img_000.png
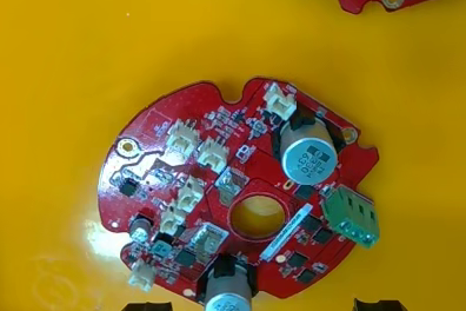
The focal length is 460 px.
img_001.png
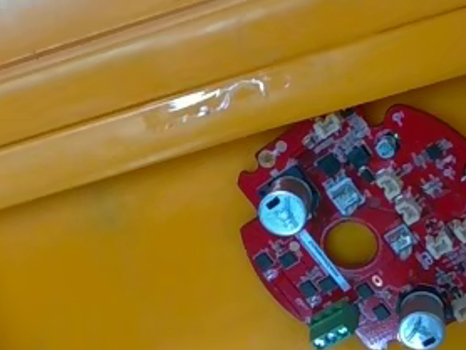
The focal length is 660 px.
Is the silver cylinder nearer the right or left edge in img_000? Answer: Right.
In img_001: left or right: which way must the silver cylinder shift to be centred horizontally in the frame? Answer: Left.
